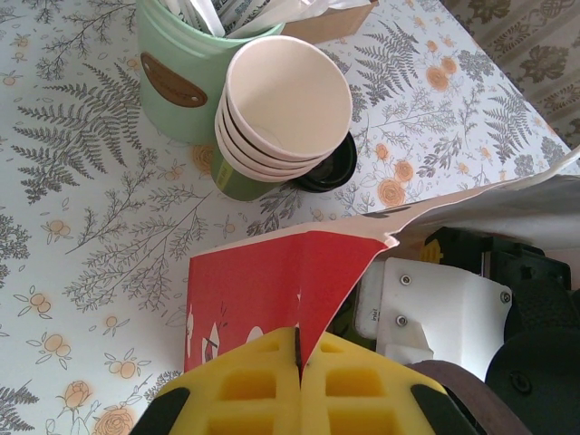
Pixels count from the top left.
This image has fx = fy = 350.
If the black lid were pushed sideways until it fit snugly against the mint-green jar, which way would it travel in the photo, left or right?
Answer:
left
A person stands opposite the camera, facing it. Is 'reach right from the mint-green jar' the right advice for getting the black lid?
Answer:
no
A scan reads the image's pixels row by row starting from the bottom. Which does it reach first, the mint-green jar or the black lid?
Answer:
the black lid
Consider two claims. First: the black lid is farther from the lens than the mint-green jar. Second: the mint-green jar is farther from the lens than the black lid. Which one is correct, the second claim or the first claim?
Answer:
the first claim
